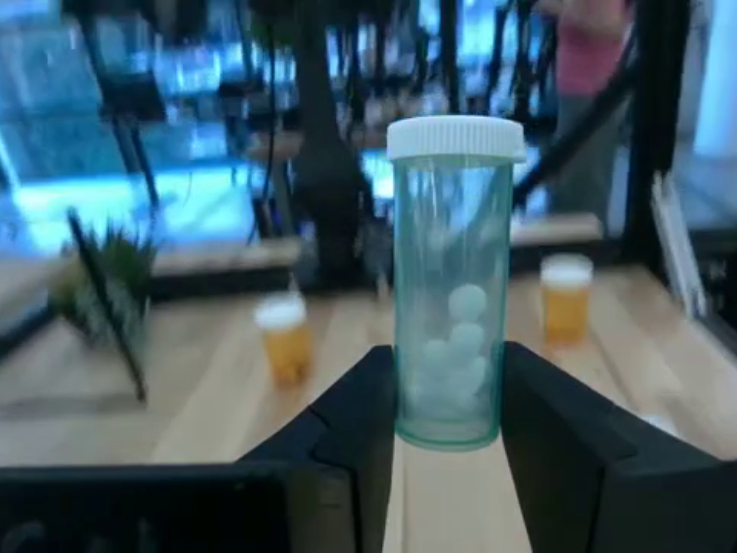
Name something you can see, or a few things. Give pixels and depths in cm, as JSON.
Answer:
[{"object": "teal-green medicine bottle", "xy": [449, 307], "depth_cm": 9.2}]

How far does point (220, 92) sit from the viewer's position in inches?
137.04

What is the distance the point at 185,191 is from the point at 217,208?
365mm

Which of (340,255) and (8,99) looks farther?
(8,99)

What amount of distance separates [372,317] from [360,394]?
0.467 metres

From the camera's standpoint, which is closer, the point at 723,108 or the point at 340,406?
the point at 340,406

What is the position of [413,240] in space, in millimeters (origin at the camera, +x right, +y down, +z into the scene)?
(9, -7, 92)

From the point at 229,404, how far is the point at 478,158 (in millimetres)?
400

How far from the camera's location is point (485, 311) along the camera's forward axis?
0.092 metres

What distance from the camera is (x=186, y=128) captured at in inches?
140.47

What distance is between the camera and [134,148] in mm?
3647

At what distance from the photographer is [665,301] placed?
496 millimetres

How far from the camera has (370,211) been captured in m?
0.605

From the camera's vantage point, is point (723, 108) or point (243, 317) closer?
point (243, 317)

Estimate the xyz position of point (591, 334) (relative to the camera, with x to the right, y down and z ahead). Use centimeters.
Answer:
(21.3, 5.5, 46.1)

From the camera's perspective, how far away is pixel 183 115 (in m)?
3.547

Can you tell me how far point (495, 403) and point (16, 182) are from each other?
4636mm

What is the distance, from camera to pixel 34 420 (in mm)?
454
